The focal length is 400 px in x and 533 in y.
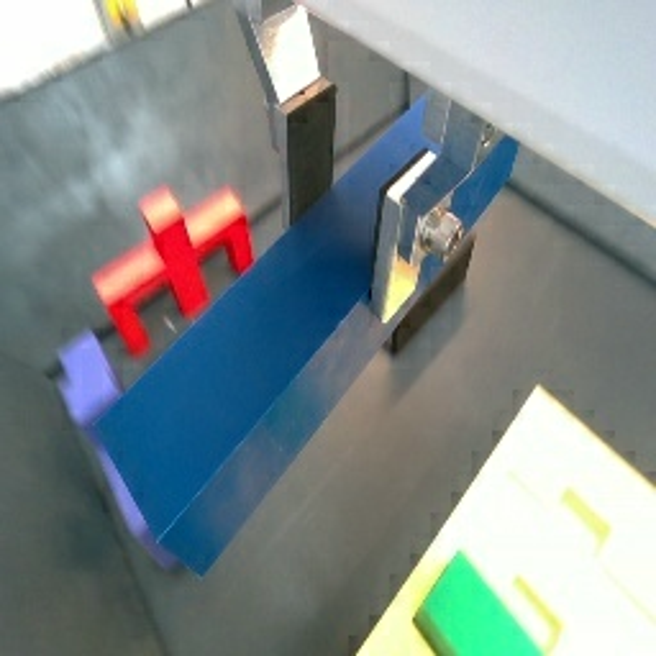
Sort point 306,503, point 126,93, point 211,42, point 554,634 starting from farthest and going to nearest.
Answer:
point 211,42 > point 126,93 > point 306,503 > point 554,634

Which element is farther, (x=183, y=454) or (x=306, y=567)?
(x=306, y=567)

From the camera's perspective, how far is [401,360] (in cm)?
40.8

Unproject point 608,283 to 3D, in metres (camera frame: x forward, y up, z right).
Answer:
(0.443, 0.040, 0.321)

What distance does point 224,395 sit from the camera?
5.14 inches

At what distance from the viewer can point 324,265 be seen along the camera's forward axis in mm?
154

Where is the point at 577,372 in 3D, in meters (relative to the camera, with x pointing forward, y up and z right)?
(0.391, -0.031, 0.253)

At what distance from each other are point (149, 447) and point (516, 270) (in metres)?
0.44

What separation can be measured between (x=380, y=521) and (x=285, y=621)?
95mm

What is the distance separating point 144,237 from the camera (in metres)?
0.46

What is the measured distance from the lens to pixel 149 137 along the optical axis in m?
0.46

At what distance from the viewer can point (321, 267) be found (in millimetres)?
154

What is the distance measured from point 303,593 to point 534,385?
25.9cm

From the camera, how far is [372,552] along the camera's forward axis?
1.059 feet

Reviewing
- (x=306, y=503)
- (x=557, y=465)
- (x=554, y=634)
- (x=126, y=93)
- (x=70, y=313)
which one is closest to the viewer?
(x=554, y=634)

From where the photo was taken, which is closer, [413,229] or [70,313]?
[413,229]

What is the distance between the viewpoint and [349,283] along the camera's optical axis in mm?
150

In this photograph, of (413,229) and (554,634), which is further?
(554,634)

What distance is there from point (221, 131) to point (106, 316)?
0.704ft

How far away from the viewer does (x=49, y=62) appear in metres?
0.50

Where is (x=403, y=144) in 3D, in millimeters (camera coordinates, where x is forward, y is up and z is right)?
(185, 65, 39)

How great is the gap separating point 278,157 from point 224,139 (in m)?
0.07

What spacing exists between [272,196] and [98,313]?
0.768ft
